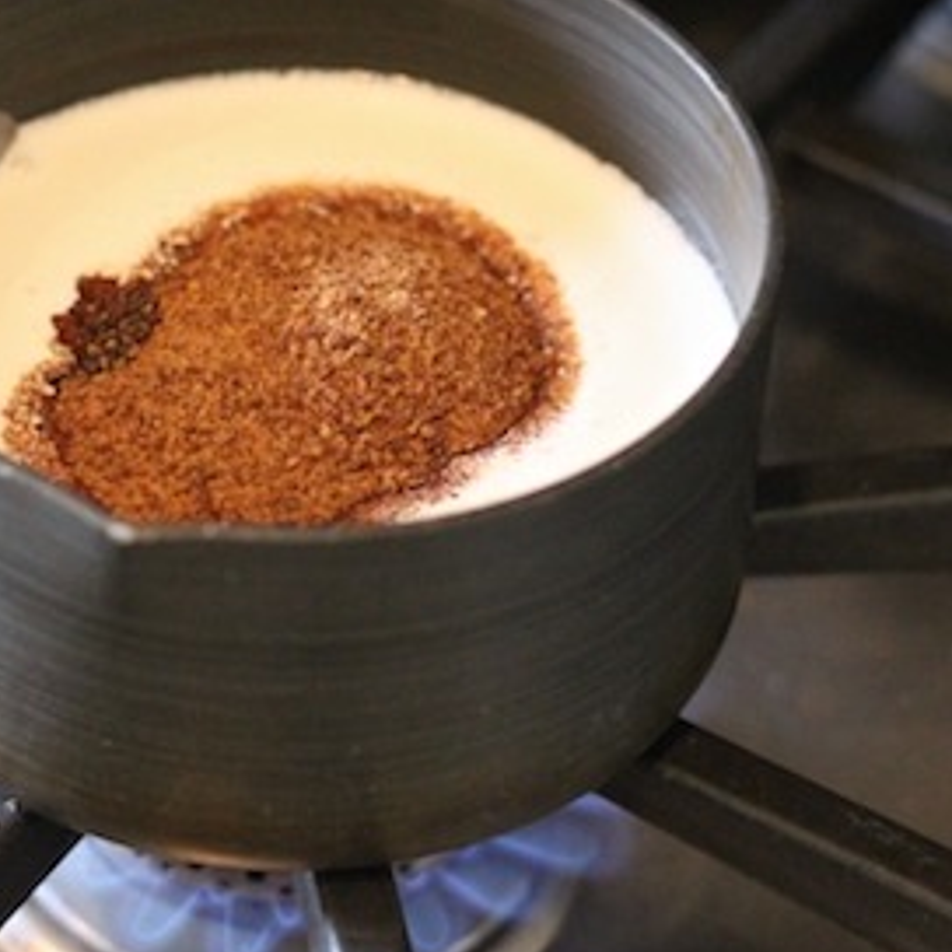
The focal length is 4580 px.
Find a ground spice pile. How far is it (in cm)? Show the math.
Pixel: (295, 362)
Endpoints: (8, 418), (561, 306)
Size in the image = √((561 − 8)² + (418 − 306)²) = 564 px
Actual size ≈ 7.1 cm
Distance = focal length × actual size / size in the image = 4580 × 7.1 / 564 = 57.7 cm
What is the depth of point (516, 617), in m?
0.522
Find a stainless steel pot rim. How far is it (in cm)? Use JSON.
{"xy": [337, 533], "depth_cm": 50.6}
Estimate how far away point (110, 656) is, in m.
0.523
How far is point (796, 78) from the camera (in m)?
0.684
